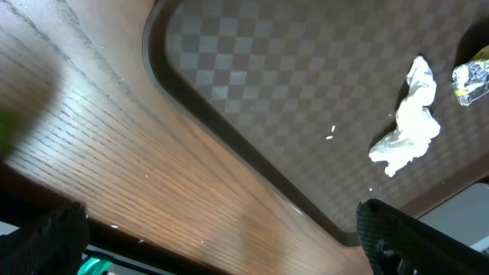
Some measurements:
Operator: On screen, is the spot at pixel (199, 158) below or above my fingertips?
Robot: above
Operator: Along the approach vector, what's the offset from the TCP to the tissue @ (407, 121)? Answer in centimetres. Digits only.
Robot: 17.1
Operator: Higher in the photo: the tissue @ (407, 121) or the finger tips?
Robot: the tissue @ (407, 121)
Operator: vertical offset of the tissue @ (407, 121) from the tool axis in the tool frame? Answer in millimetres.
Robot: down 55
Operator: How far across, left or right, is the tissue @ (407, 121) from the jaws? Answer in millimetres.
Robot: right 176
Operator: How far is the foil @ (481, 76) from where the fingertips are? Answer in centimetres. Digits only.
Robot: 30.8
